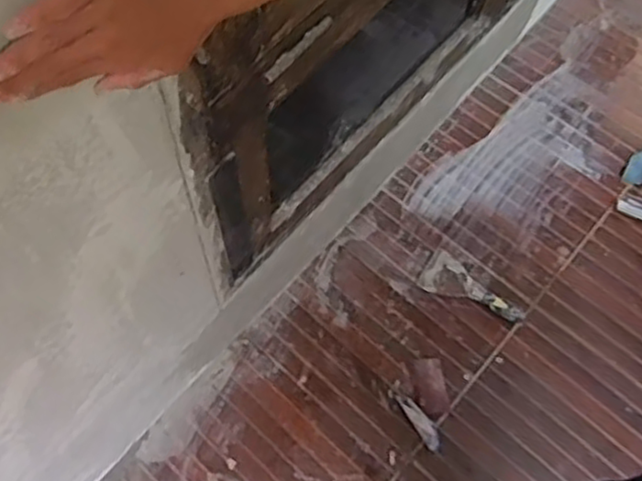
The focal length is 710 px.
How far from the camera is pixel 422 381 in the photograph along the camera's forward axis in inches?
55.82

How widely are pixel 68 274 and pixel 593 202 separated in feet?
3.958

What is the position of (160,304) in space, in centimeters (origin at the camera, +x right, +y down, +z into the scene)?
(-23.0, 9.1, 99.4)

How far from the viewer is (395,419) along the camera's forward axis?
1389mm

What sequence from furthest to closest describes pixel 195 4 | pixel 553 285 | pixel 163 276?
pixel 553 285
pixel 163 276
pixel 195 4

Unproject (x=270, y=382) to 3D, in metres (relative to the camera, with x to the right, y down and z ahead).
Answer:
(-0.105, 0.270, 1.393)

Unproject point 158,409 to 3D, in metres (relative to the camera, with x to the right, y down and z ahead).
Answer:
(-0.315, 0.320, 1.352)

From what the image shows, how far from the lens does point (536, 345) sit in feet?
4.774

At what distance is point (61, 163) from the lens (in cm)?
54.2

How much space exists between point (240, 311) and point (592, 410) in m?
0.668

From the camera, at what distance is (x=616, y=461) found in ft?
4.542

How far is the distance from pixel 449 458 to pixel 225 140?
2.804 ft

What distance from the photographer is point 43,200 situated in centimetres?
55.7

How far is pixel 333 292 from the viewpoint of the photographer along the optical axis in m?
1.469

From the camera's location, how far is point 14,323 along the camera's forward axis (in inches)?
25.97

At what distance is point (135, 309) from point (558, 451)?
862mm

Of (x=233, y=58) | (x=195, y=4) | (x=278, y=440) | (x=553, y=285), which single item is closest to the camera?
(x=195, y=4)

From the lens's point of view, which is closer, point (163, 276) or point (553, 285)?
point (163, 276)

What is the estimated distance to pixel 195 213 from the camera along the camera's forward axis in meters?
0.830

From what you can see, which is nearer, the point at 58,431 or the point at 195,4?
the point at 195,4

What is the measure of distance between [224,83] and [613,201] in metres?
1.134

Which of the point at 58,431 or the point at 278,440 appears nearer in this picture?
the point at 58,431

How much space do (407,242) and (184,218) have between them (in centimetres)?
77.3
